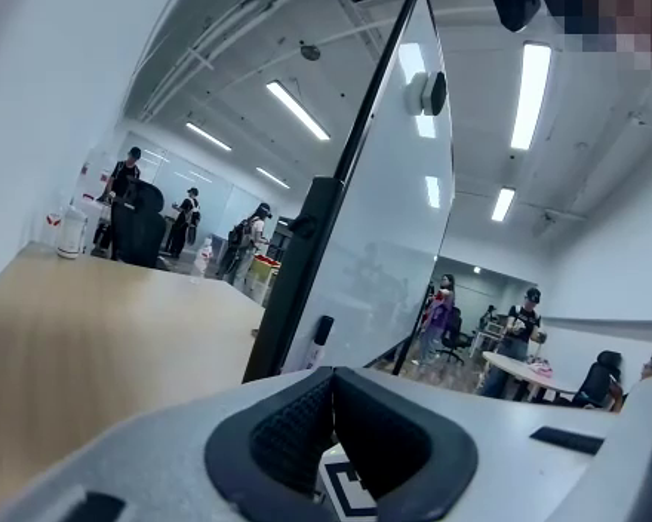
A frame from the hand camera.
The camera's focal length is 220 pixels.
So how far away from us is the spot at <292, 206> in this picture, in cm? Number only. 549.7
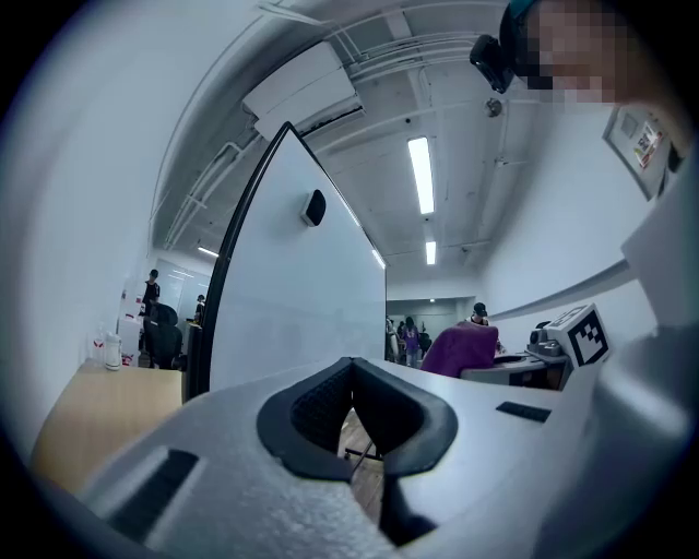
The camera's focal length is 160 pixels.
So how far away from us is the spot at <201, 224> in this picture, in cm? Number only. 372.9
